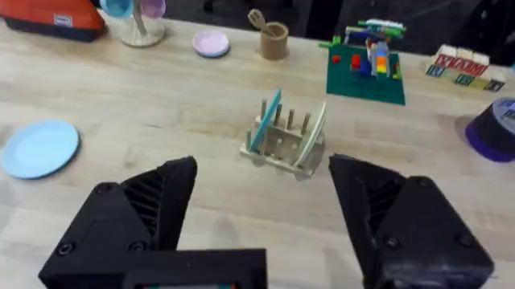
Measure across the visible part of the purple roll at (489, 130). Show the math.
Physical size ≈ 9.6 cm
Edge pixels: (489, 105), (489, 159)
Size in pixels = 159 - 105 = 54 px
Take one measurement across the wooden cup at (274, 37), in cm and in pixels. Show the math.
Physical size ≈ 7.9 cm
Edge pixels: (274, 22), (274, 59)
Size in pixels = 59 - 22 = 37 px
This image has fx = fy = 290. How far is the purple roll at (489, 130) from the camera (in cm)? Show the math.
Distance = focal length * physical size / size in pixels = 290 * 9.6 / 54 = 51.6 cm
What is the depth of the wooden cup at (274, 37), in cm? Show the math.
Distance = focal length * physical size / size in pixels = 290 * 7.9 / 37 = 61.9 cm
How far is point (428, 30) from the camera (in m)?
2.107
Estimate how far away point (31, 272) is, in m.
0.392
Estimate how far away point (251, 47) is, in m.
0.668
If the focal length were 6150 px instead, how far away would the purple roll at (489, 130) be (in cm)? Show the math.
Distance = focal length * physical size / size in pixels = 6150 * 9.6 / 54 = 1093.3 cm
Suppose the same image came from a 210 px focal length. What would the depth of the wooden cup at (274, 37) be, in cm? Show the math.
Distance = focal length * physical size / size in pixels = 210 * 7.9 / 37 = 44.8 cm
